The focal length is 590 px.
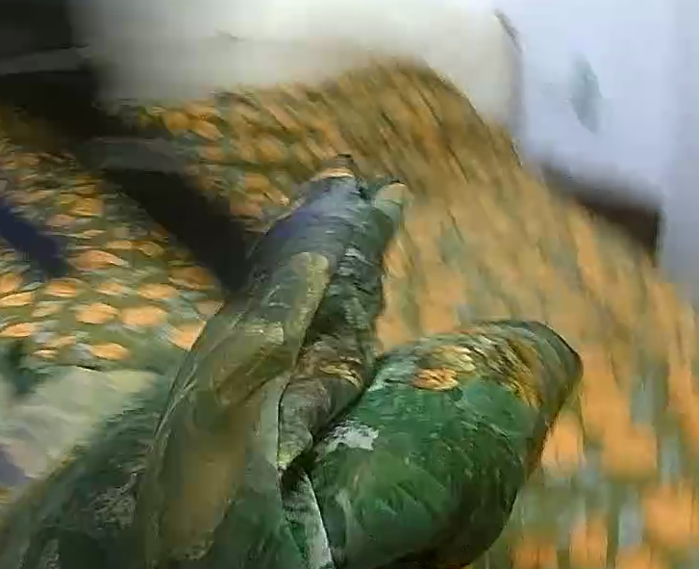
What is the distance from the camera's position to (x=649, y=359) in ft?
1.672

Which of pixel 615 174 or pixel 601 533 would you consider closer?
pixel 601 533

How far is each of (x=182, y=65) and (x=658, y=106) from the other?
1592 mm

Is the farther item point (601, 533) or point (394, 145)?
point (394, 145)

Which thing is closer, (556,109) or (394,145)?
(394,145)

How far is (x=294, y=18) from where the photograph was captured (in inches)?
63.34

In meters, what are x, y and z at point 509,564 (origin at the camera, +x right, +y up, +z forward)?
(0.092, -0.145, 0.285)

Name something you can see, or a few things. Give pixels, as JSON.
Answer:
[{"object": "green garment", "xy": [260, 498]}]

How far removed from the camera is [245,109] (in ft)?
4.405

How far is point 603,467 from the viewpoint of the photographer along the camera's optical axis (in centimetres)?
36.7

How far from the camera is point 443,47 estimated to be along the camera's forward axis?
161.9cm

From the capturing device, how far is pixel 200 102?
4.331ft

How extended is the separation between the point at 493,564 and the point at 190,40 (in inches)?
65.42

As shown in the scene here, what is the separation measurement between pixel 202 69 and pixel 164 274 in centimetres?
115.2

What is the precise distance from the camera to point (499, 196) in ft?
3.741

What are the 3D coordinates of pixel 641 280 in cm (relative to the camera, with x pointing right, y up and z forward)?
(38.3, 1.9, 70.5)

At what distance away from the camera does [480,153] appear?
1.420 m

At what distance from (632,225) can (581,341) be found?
1.250 m
